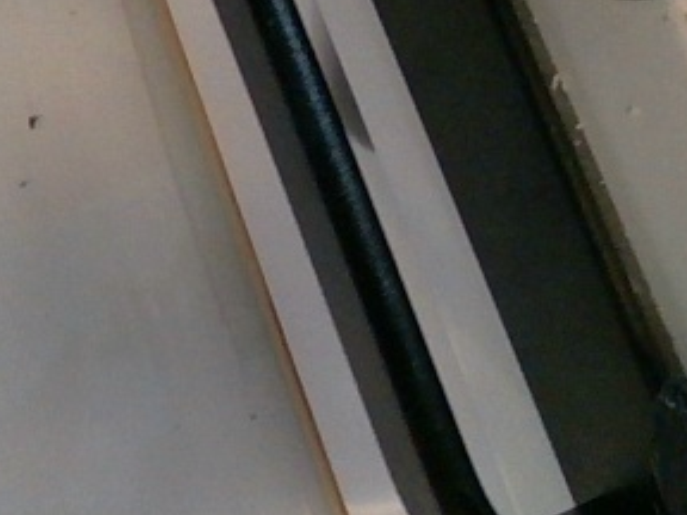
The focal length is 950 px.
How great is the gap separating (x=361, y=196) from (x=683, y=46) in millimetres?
42

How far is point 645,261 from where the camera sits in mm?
132

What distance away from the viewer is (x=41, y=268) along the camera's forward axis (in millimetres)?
275

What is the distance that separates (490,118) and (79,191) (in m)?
0.174

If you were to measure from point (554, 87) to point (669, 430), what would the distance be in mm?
48

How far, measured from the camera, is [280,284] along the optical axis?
27.4 cm

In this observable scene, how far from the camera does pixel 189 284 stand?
0.957 ft

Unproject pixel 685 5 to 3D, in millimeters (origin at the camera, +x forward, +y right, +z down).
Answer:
(114, 38, -29)

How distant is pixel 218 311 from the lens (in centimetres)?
29.4

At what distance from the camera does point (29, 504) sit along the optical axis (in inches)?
10.48

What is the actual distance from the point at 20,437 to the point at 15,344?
0.088 ft

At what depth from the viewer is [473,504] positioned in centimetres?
12.9

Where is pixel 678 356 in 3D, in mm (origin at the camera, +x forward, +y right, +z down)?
(132, 42, 12)

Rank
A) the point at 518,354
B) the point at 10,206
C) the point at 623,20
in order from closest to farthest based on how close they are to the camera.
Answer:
the point at 623,20
the point at 518,354
the point at 10,206

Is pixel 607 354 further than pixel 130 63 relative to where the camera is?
No

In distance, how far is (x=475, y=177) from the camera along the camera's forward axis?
147 mm

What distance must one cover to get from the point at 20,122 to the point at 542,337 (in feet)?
0.626

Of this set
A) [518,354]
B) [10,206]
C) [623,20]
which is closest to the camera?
[623,20]

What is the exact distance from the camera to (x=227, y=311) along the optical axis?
0.968ft

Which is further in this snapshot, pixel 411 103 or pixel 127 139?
pixel 127 139

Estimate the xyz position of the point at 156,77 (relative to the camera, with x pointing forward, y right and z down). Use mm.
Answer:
(295, -59, -57)

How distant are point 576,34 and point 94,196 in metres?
0.188
